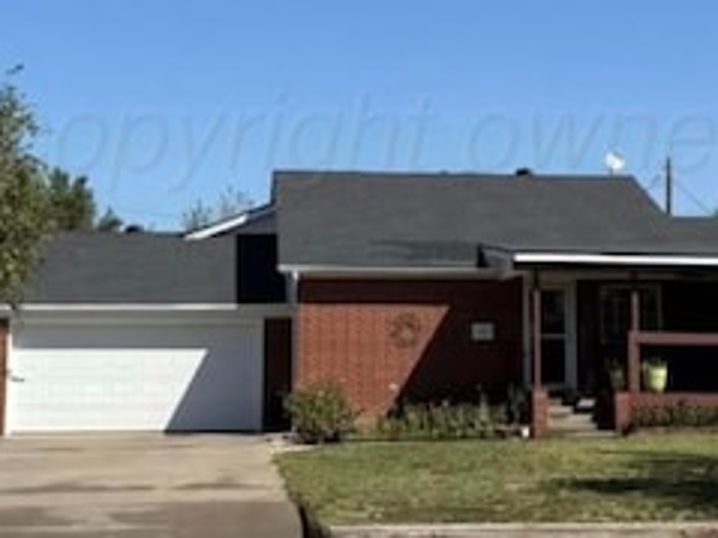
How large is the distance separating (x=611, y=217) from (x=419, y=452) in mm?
9667

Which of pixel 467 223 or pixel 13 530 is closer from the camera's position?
pixel 13 530

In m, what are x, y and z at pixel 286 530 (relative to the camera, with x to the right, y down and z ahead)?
(-0.72, 2.62, 16.56)

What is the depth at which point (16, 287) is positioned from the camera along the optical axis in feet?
50.5

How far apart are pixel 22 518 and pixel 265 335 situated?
1371 cm

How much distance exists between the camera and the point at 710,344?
27.1 m

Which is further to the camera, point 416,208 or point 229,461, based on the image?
point 416,208

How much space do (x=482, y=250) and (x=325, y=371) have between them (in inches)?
143

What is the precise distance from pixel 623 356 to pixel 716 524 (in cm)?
1284

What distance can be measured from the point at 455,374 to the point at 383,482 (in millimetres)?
9602

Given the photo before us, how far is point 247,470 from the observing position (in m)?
22.8

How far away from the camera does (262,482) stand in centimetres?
2116

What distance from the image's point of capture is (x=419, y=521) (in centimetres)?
1638

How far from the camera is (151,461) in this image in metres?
24.6

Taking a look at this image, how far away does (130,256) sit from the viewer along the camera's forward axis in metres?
33.6

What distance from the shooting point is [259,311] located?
31.3 metres

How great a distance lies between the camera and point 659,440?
83.6 feet

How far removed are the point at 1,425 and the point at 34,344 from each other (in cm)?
162

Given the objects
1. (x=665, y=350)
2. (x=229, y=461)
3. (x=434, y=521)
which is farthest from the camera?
(x=665, y=350)

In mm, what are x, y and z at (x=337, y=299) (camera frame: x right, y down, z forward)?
(-375, 533, 29413)

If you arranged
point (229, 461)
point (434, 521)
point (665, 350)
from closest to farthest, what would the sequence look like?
point (434, 521) < point (229, 461) < point (665, 350)

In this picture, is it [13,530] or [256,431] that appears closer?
[13,530]

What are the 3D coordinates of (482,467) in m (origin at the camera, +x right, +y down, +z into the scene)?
(1.64, 2.61, 21.55)
